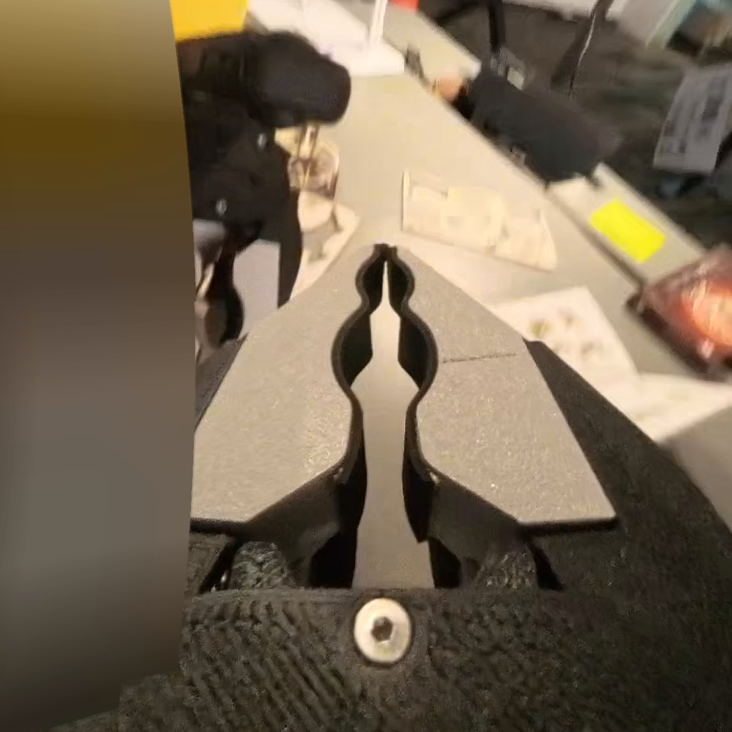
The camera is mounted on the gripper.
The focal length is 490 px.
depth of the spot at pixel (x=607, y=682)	0.051 meters
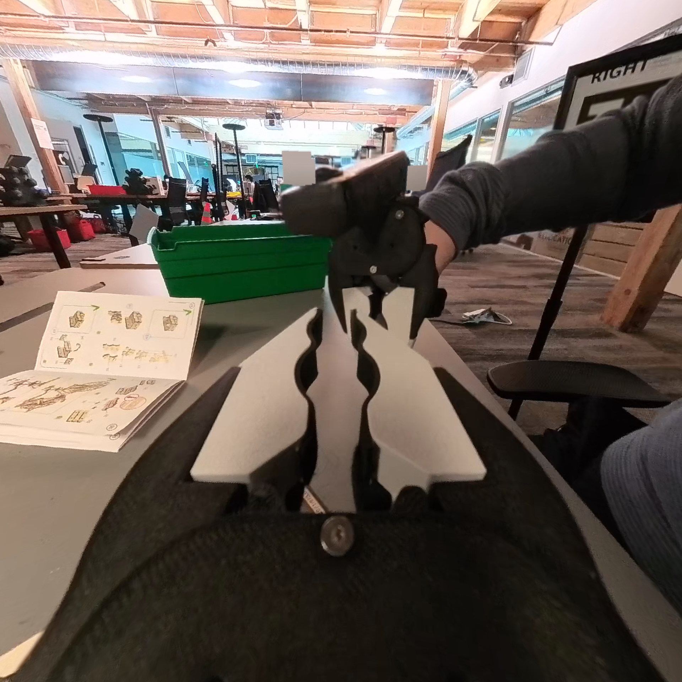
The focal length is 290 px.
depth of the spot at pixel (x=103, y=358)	0.294 meters
